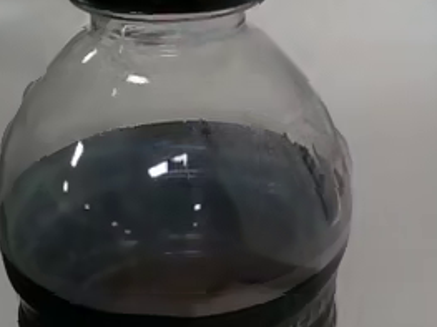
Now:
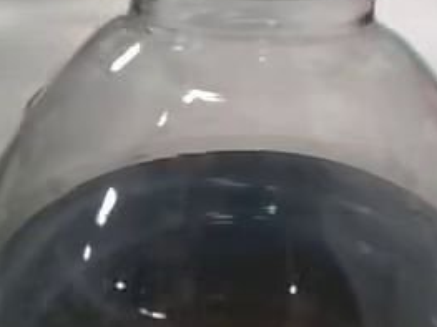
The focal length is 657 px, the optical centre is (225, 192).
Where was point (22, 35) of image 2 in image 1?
[28, 27]
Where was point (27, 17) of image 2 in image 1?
[32, 10]
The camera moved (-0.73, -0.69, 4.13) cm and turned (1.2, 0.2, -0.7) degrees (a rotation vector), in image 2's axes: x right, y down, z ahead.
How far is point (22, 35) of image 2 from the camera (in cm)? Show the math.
Same point in image 1: (28, 27)
Lens distortion: small
Corrected for the turn = (28, 27) rotated by (-1.2, -0.2, 0.7) degrees = (28, 39)
Parallax in x = 28 - 22 = 6 px, too small to triangulate
Depth ≈ 53.7 cm
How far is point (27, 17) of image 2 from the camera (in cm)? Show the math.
Same point in image 1: (32, 10)
Lens distortion: small
Corrected for the turn = (32, 10) rotated by (-1.2, -0.2, 0.7) degrees = (33, 22)
Parallax in x = 33 - 27 = 6 px, too small to triangulate
Depth ≈ 57.8 cm
